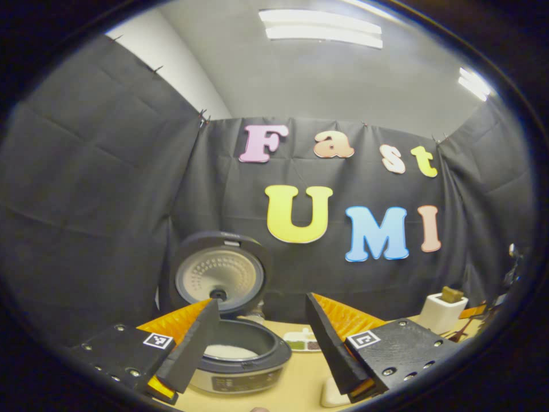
depth to the spot at pixel (202, 98) (cm) = 185.1
straight-line distance the spot at pixel (353, 126) to the spot at pixel (263, 145) (cm) = 69.8
the spot at pixel (353, 126) vs the spot at pixel (169, 174) nearer camera = spot at pixel (169, 174)
